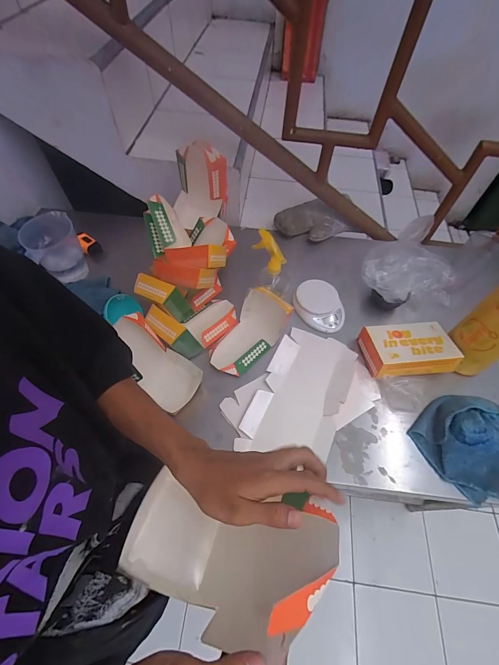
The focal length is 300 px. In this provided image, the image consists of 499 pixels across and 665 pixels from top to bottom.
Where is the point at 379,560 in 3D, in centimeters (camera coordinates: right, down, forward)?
(49.6, 87.1, 114.9)

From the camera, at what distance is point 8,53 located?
690 millimetres

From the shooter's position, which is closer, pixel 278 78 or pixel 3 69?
pixel 3 69

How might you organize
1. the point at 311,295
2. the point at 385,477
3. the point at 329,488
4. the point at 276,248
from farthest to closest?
the point at 311,295 → the point at 276,248 → the point at 385,477 → the point at 329,488

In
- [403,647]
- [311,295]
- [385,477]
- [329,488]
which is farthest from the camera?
[403,647]

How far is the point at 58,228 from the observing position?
29.72 inches

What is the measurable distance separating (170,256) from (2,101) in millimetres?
592

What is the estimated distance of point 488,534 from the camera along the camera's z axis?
3.955ft

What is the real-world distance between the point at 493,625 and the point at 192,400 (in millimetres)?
1397

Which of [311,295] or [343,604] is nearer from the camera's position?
[311,295]

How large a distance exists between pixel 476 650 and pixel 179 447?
148.0cm

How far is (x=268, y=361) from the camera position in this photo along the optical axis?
2.268 ft

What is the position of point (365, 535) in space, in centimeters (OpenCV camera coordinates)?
(46.4, 80.9, 119.7)

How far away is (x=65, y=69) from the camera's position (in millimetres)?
678

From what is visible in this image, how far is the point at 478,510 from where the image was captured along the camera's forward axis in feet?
4.074

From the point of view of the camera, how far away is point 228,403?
0.638 m

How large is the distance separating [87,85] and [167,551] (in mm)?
938

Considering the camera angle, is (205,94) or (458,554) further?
(458,554)

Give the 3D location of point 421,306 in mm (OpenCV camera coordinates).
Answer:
(442, -67, 773)

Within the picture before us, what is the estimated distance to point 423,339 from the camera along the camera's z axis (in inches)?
26.26

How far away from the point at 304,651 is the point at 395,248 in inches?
53.06

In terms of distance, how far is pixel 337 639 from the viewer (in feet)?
3.408

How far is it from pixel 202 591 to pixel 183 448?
0.141m
